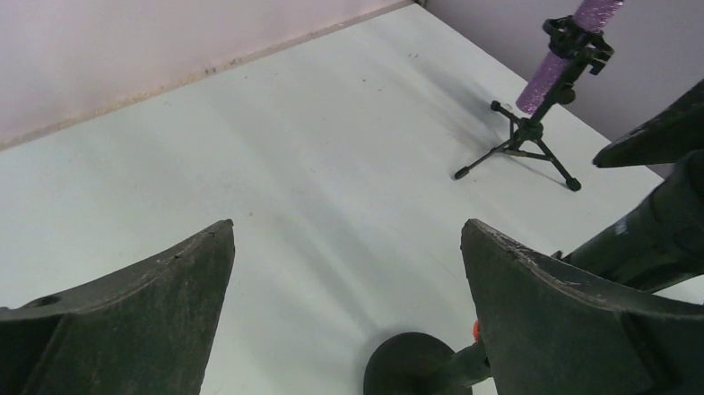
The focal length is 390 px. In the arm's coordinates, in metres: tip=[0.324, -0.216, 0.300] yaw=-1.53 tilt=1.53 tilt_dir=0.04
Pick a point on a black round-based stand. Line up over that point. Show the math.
Black round-based stand: pixel (405, 369)
Where the gripper would land: (308, 380)
Gap right in the image ≈ 0.098 m
Gap up in the image ≈ 0.012 m
Image right, in the arm's axes = (cos(yaw), sin(yaw)) = (cos(-1.53), sin(-1.53)) = (0.041, -0.999)
Image up, in the arm's axes = (-sin(yaw), cos(yaw)) = (0.999, 0.041)
Move = gap right × image right + gap up × image up = 0.098 × (0.041, -0.999) + 0.012 × (0.999, 0.041) = (0.016, -0.097) m
Goal = tip + move = (0.324, -0.216) + (0.016, -0.097) = (0.340, -0.313) m
Length of the move = √(0.016² + (-0.097)²) = 0.098 m
Lined up to begin with (within 0.02 m)? 0.098 ≥ 0.02, so no
